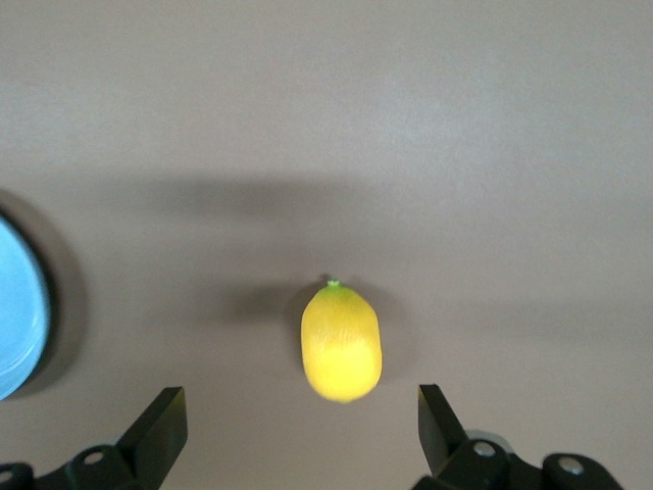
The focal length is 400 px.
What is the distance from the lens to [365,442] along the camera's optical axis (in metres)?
0.344

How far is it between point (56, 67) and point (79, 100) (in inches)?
1.08

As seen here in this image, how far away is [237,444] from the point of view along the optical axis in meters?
0.350

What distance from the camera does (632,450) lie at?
0.333 metres

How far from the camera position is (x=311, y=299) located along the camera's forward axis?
1.053 ft

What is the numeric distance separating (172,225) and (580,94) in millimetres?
320

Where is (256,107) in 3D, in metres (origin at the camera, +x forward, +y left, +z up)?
(0.294, 0.054, 0.104)

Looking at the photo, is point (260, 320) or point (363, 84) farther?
point (260, 320)

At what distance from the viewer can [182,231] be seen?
0.315 metres

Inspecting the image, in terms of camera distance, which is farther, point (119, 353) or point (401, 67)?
point (119, 353)

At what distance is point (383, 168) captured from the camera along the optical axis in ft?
0.978

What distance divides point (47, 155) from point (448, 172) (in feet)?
1.024

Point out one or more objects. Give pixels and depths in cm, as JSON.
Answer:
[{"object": "lemon", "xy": [341, 342], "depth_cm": 26.3}]

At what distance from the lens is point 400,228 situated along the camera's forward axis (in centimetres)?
30.6

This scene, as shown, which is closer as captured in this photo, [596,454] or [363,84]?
[363,84]

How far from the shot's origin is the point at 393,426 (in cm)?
34.0

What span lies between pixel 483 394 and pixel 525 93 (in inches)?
9.44

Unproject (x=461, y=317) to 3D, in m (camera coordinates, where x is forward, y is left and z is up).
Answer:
(0.318, -0.107, -0.058)
